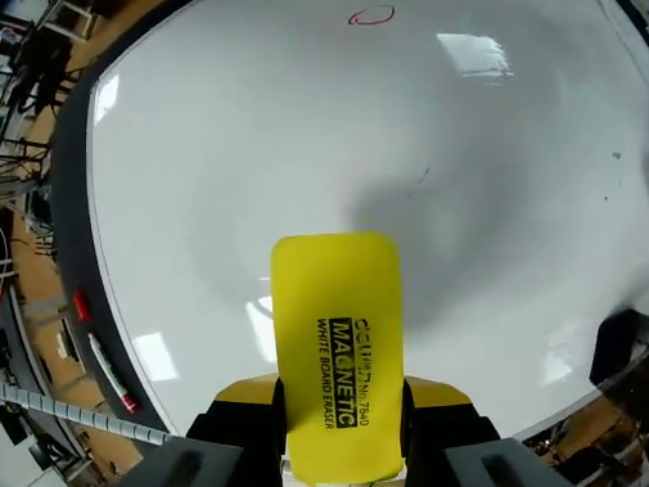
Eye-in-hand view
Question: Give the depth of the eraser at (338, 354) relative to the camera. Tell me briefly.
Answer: Measured from the camera, the eraser at (338, 354) is 8.7 cm away.

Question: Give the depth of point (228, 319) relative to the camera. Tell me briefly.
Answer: Measured from the camera, point (228, 319) is 20.7 cm away.

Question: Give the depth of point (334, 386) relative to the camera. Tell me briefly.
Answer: Measured from the camera, point (334, 386) is 8.4 cm away.

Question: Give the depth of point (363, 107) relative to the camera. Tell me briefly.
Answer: Measured from the camera, point (363, 107) is 17.8 cm away.

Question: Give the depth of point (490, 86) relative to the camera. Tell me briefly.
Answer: Measured from the camera, point (490, 86) is 15.8 cm away.

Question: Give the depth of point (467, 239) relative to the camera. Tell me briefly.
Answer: Measured from the camera, point (467, 239) is 17.0 cm away.

